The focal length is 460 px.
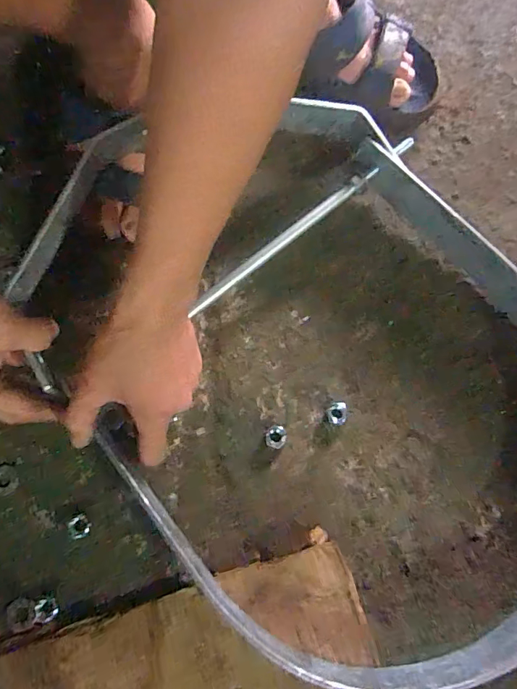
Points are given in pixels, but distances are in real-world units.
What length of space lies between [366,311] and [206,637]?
1.071 feet

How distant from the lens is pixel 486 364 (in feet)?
1.459

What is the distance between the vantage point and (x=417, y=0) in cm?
56.5

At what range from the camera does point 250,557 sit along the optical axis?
385 millimetres

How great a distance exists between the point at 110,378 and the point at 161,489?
123 mm

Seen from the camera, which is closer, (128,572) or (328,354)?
(128,572)

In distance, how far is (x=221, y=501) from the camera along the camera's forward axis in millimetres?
403

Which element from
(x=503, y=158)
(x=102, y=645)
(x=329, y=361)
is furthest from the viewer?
(x=503, y=158)

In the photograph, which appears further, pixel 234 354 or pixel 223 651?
pixel 234 354

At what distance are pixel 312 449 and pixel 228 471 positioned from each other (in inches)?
3.11

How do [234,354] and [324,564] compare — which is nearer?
[324,564]

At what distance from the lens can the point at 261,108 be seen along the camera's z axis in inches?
10.73

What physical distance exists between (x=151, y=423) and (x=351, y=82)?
1.347 feet

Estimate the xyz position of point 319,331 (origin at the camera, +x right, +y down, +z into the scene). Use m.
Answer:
(0.062, -0.013, 0.459)

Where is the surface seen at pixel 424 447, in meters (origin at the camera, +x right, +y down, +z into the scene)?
(0.155, 0.096, 0.424)

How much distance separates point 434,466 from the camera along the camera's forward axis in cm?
41.8

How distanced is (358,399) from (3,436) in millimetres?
336

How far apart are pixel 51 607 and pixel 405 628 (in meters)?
0.293

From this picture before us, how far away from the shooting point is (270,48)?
0.813 ft

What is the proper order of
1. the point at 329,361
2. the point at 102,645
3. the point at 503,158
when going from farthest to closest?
1. the point at 503,158
2. the point at 329,361
3. the point at 102,645

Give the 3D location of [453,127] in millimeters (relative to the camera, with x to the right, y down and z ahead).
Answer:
(220, -245, 513)

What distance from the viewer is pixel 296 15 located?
0.236m

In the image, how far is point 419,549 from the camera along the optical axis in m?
0.399
